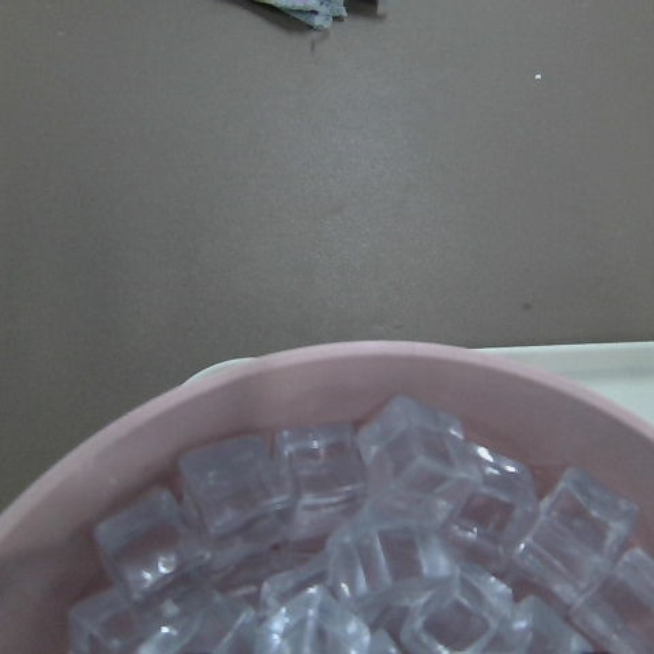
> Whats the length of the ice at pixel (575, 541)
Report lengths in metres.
0.030
